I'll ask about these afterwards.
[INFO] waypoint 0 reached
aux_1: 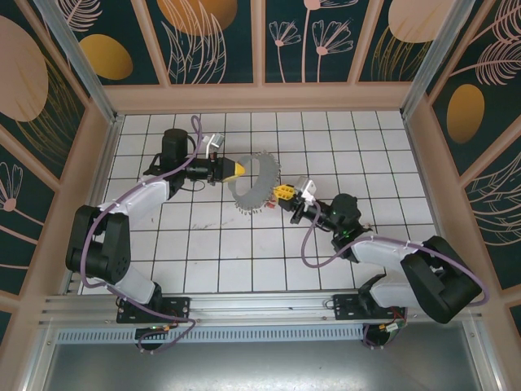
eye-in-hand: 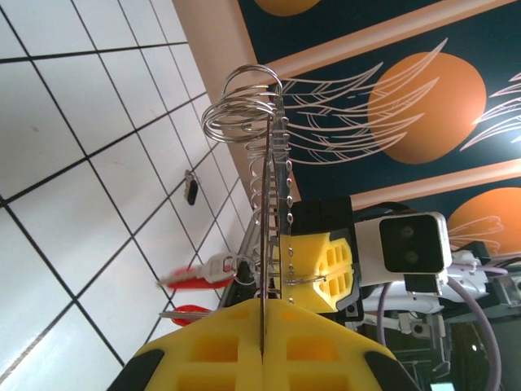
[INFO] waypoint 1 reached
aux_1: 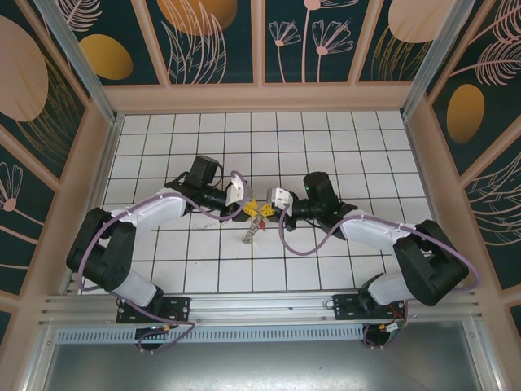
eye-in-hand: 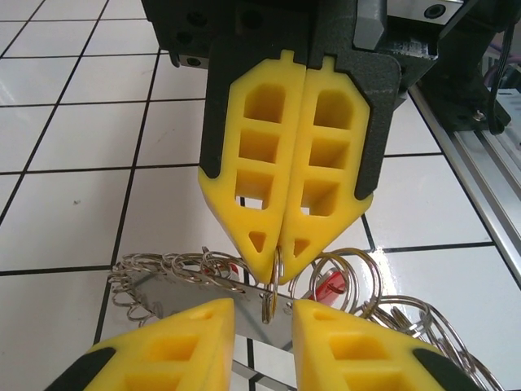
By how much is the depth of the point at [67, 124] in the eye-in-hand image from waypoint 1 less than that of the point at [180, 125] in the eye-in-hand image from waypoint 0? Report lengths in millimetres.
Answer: 202 millimetres
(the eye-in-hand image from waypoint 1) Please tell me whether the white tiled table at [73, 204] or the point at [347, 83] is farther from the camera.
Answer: the white tiled table at [73, 204]
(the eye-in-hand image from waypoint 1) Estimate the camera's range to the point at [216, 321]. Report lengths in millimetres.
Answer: ~77 millimetres
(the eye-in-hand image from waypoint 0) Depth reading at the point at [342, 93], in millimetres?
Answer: ~690 millimetres
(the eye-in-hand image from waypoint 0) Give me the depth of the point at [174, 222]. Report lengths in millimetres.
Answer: ~459 millimetres
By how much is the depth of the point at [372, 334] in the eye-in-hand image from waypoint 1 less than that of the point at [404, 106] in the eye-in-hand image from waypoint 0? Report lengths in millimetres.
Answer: 611 millimetres
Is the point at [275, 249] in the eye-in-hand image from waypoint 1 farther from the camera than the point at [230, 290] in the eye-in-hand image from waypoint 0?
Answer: no
